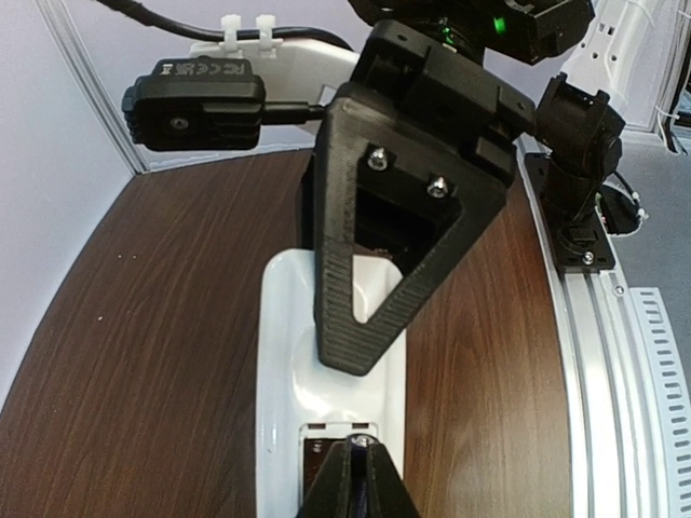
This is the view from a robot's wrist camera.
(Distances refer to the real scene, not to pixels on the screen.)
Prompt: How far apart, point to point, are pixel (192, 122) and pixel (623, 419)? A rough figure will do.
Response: 35 cm

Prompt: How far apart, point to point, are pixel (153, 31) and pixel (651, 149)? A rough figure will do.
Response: 82 cm

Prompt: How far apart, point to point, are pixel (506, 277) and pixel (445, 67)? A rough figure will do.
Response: 28 cm

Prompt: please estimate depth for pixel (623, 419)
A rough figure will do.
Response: 23 cm

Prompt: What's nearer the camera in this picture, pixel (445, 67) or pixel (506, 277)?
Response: pixel (445, 67)

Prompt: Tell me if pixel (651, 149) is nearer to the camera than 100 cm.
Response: yes

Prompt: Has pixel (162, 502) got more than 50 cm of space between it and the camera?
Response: no

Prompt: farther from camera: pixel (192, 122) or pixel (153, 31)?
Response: pixel (153, 31)

